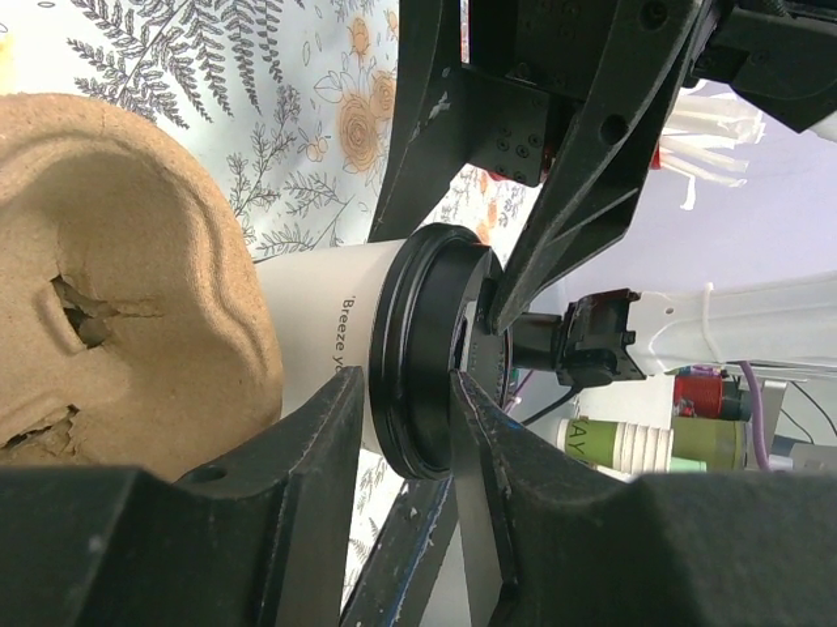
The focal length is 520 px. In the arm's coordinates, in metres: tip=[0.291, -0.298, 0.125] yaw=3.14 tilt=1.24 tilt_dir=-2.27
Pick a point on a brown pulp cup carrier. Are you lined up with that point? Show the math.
Brown pulp cup carrier: at (140, 358)
Going straight down, the gripper lands at: (403, 380)
Gap right in the image ≈ -0.039 m
Gap up in the image ≈ 0.007 m
Image right, in the arm's axes = (cos(yaw), sin(yaw)) = (cos(3.14), sin(3.14)) = (-1.000, 0.002)
Image up, in the arm's axes = (-sin(yaw), cos(yaw)) = (-0.002, -1.000)
Move = gap right · image right + gap up · image up = -0.039 · (-1.000, 0.002) + 0.007 · (-0.002, -1.000) = (0.039, -0.007) m
New position = tip + move = (0.291, -0.298) + (0.039, -0.007) = (0.330, -0.305) m
Distance to move = √(0.039² + (-0.007)²) = 0.040 m
Lined up (within 0.02 m)? 0.040 ≥ 0.02, so no
